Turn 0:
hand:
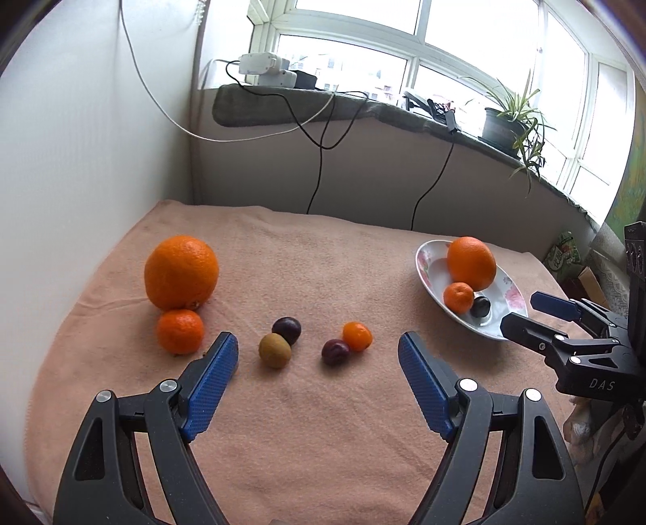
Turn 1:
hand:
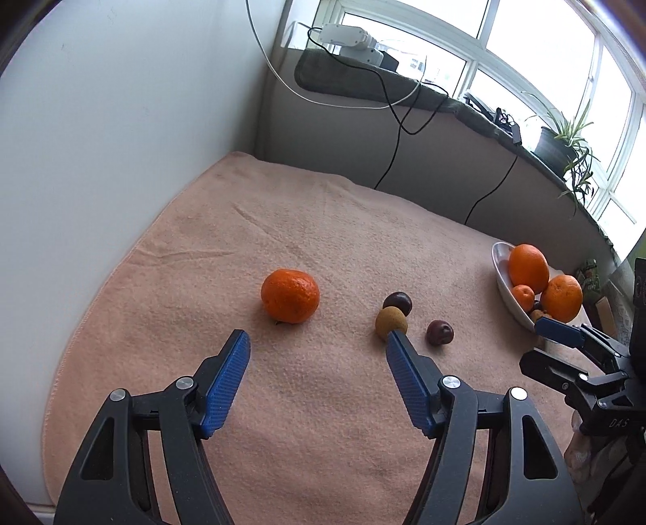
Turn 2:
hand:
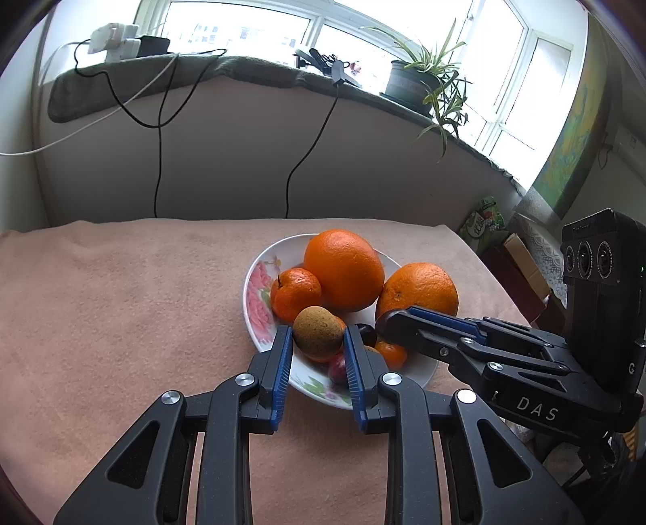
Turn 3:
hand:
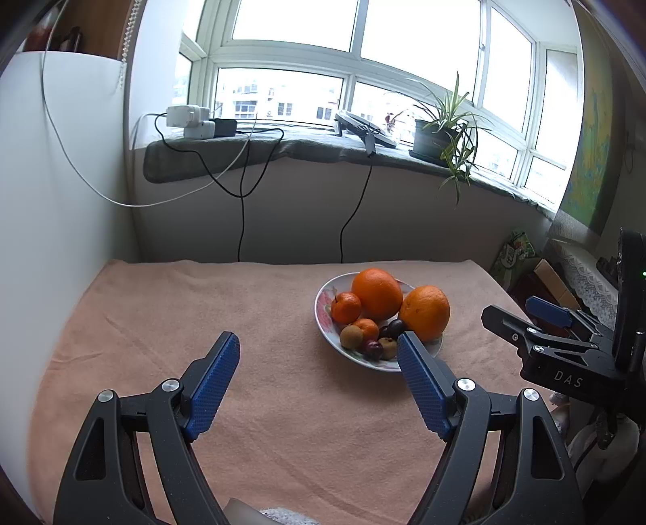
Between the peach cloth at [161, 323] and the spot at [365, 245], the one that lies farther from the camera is the spot at [365, 245].
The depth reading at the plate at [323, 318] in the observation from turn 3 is 11.9 inches.
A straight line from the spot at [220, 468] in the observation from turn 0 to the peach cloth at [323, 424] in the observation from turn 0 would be 3.2 inches long.
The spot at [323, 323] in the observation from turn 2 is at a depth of 4.5 inches.
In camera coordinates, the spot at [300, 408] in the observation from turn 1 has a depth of 5.2 inches.
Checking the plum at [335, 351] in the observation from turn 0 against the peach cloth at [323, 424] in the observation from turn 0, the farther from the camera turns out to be the plum.
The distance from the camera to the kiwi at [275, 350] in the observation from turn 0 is 7.0 inches.
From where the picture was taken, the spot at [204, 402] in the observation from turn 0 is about 2.8 inches away.
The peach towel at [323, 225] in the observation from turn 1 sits 10.4 inches from the camera.
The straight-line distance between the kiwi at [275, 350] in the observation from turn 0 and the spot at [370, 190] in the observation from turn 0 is 16.2 inches.
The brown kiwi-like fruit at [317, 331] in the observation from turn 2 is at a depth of 4.5 inches.
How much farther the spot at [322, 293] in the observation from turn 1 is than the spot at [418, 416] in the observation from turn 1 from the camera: 5.2 inches.
